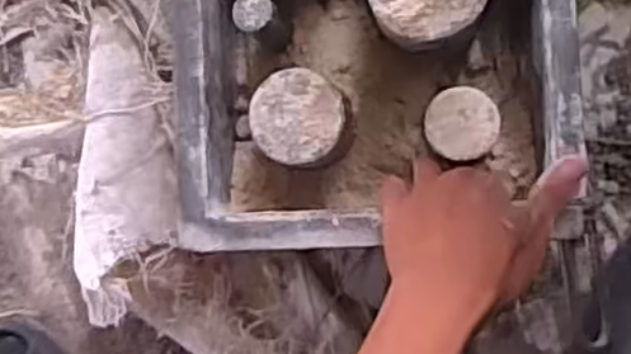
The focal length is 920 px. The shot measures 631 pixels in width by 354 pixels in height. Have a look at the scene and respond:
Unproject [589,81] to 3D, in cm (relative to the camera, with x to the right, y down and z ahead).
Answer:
(19.7, -6.9, 66.4)

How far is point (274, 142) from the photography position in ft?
1.844

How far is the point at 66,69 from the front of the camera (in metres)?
0.718

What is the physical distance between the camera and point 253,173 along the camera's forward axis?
627 mm

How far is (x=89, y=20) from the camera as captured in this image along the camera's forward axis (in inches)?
27.51

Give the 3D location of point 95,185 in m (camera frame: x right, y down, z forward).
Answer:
(-0.159, 0.006, 0.663)

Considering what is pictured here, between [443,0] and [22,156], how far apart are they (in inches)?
14.19

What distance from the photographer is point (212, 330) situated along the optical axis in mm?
689

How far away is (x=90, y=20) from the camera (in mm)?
695

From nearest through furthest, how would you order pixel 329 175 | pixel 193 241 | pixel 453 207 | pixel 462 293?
pixel 462 293 < pixel 453 207 < pixel 193 241 < pixel 329 175

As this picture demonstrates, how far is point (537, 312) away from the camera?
675 mm

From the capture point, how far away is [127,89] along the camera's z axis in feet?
2.222

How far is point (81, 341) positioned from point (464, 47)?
37.0 cm

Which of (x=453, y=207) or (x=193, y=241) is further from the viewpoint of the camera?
(x=193, y=241)

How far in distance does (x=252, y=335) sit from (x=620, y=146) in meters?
0.299

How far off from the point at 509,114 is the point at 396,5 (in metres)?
0.129

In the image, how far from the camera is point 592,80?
0.665m

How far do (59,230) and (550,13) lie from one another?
408 mm

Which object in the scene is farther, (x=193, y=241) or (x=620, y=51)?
(x=620, y=51)

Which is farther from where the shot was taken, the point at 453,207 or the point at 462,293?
the point at 453,207

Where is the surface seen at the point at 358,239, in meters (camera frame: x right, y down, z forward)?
(0.026, 0.037, 0.554)

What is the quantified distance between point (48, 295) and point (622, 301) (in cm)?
42.4

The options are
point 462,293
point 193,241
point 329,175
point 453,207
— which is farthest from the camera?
point 329,175
